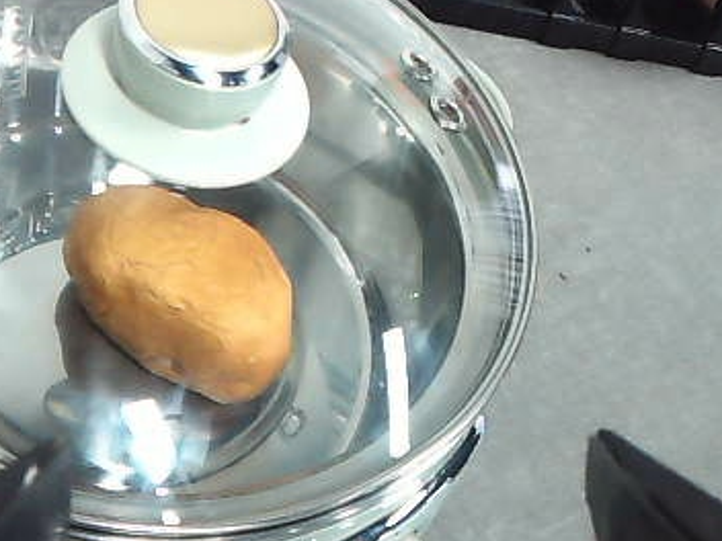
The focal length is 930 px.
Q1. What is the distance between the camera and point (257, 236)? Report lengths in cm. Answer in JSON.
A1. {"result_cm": 33}

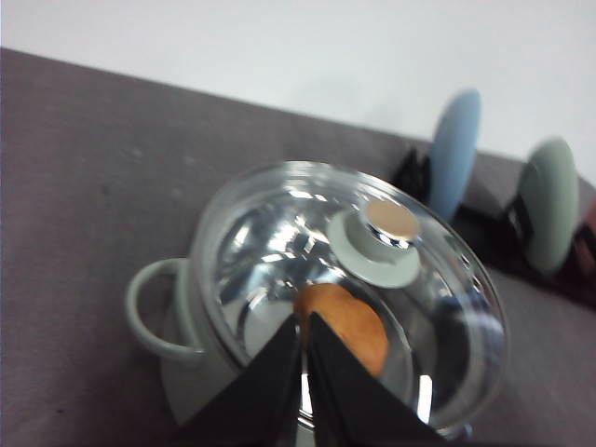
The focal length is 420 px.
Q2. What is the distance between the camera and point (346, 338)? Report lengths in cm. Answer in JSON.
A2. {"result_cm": 32}

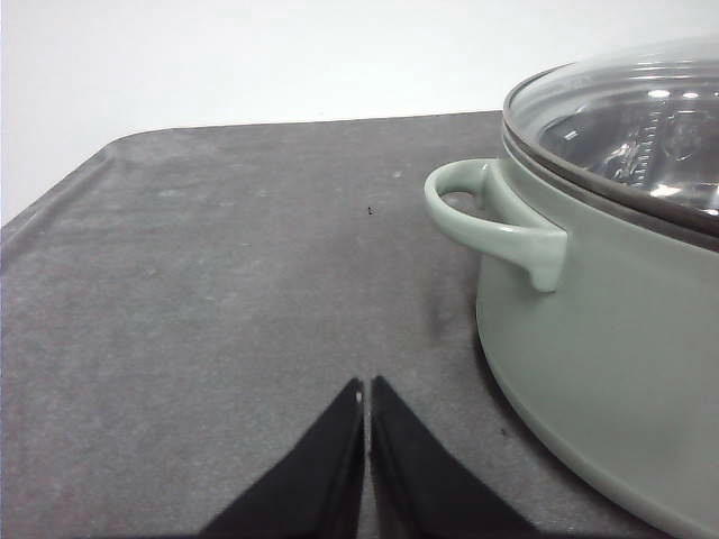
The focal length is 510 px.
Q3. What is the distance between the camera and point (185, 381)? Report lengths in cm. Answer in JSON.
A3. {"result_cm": 30}

